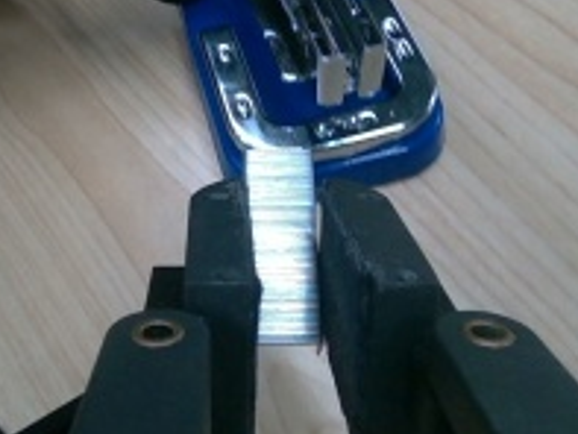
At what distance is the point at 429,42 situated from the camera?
0.188 metres

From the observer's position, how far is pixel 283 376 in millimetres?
141

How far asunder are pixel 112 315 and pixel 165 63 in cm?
7.8

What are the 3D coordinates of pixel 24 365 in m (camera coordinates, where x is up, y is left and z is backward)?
(-0.034, 0.060, -0.141)

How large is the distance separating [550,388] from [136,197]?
0.119m

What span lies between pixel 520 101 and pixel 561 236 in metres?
0.041

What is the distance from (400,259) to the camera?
0.258 feet

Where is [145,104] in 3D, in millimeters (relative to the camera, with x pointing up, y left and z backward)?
(32, 41, -176)

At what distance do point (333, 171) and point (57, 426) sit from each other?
10.3cm

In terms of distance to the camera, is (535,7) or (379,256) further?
(535,7)

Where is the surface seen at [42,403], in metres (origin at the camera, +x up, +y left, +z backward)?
(-0.041, 0.054, -0.137)

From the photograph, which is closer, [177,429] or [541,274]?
[177,429]

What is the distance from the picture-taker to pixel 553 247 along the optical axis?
157 mm

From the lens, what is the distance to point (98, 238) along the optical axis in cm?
15.6

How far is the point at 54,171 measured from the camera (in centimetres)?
16.6

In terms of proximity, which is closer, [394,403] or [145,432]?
[145,432]

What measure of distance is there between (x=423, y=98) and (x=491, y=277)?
0.045 m

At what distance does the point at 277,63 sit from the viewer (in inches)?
6.11

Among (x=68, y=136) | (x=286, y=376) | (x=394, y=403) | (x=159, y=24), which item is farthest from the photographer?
(x=159, y=24)

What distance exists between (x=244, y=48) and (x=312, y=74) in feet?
0.087

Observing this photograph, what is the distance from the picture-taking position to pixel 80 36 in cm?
18.9

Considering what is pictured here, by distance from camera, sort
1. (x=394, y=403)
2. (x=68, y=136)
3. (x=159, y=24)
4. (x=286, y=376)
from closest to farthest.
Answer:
(x=394, y=403) < (x=286, y=376) < (x=68, y=136) < (x=159, y=24)

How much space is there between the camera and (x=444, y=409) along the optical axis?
0.229 feet
